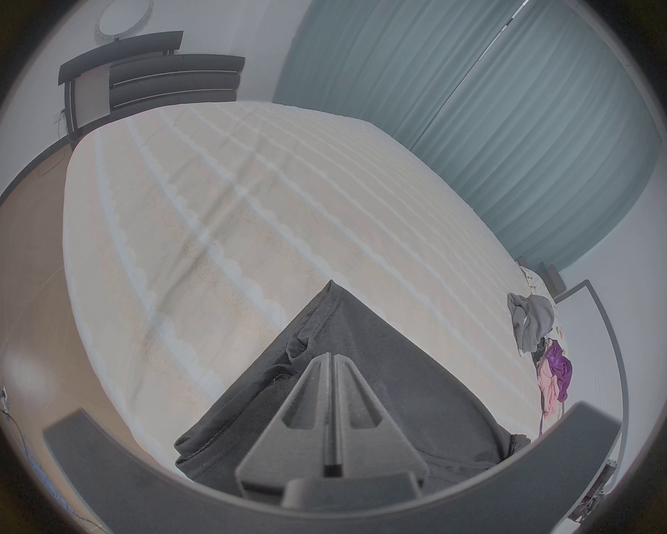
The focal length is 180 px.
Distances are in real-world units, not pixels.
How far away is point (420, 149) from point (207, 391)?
1661 mm

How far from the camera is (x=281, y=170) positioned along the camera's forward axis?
0.266 meters

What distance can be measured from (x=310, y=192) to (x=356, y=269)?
141 millimetres

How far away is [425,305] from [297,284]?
18.4 centimetres

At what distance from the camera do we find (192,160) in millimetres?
195

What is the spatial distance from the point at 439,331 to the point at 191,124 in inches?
22.52

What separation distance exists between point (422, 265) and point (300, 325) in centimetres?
23.6

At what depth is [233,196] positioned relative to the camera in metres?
0.196

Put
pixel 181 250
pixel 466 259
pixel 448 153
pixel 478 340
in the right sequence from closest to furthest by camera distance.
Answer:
pixel 181 250 < pixel 478 340 < pixel 466 259 < pixel 448 153

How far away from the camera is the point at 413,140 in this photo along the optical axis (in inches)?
45.65

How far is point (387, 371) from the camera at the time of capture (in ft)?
0.517

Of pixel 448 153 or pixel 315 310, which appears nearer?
pixel 315 310

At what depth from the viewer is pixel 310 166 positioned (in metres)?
0.306

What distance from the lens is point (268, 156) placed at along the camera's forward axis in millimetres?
271

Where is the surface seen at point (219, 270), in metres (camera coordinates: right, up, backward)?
(-0.102, -0.003, -0.148)

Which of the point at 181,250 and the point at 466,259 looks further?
the point at 466,259

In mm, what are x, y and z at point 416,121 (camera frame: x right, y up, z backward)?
(637, 1107, -1058)

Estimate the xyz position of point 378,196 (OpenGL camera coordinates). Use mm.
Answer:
(96, 149, -357)

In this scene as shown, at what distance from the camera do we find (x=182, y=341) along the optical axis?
106 millimetres

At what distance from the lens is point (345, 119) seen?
756 millimetres

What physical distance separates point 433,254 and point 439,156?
130.0 cm

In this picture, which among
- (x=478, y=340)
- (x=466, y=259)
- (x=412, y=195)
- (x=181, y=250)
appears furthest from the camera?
(x=412, y=195)

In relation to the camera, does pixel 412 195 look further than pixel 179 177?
Yes
